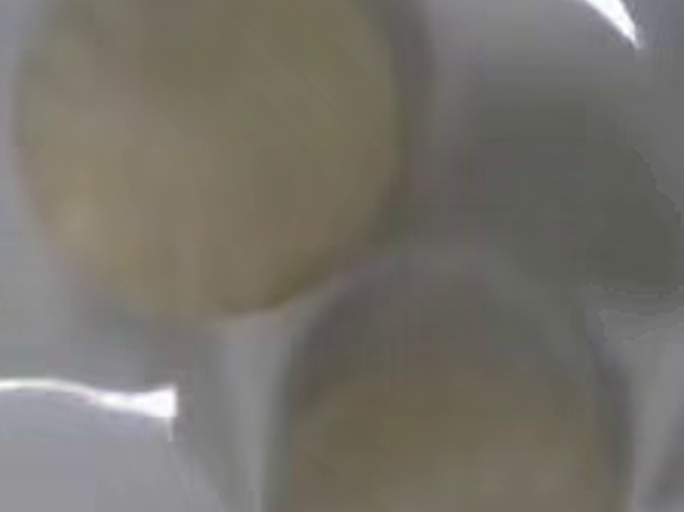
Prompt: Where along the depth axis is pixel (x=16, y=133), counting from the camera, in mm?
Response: 227

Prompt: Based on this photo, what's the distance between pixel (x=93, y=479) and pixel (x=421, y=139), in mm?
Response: 112

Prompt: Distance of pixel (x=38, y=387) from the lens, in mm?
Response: 238

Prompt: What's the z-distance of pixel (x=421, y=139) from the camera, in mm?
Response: 235

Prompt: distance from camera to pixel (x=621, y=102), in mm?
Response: 227

